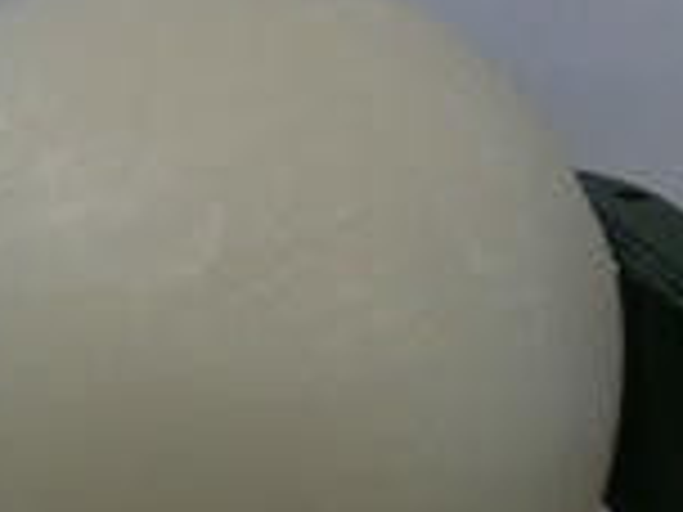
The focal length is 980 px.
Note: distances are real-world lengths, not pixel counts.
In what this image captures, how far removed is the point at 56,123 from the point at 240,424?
25 millimetres

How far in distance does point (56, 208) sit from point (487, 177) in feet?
0.11

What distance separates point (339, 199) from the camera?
0.07 m

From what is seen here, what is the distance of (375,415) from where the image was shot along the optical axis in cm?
7.1

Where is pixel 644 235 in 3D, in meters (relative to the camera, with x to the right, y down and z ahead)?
(0.024, -0.002, 0.089)

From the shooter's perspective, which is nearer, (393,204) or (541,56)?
(393,204)

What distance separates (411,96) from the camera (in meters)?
0.08

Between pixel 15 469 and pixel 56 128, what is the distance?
0.081 feet

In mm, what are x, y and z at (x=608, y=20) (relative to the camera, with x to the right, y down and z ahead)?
(42, -38, 168)

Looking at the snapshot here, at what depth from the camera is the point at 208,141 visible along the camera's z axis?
0.07 metres

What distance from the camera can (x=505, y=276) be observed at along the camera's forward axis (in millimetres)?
77

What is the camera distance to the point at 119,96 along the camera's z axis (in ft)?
0.23

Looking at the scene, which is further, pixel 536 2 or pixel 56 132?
pixel 536 2

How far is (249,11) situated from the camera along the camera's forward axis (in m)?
0.07

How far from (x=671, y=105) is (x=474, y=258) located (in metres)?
0.10

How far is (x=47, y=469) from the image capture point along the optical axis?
0.07 metres

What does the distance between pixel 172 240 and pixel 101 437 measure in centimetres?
1.5

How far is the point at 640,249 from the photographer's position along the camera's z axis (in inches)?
3.46

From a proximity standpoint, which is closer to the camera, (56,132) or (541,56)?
(56,132)

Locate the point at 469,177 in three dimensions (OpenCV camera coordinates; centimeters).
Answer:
(0.9, -0.6, 7.7)

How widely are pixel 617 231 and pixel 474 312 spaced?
2.2cm
